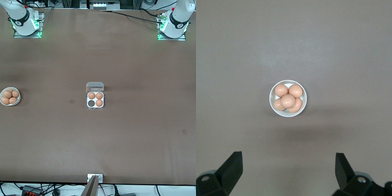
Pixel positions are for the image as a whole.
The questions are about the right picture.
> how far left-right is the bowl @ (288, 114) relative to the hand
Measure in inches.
1.1 inches left.
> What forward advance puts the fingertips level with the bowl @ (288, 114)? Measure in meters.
0.355 meters.
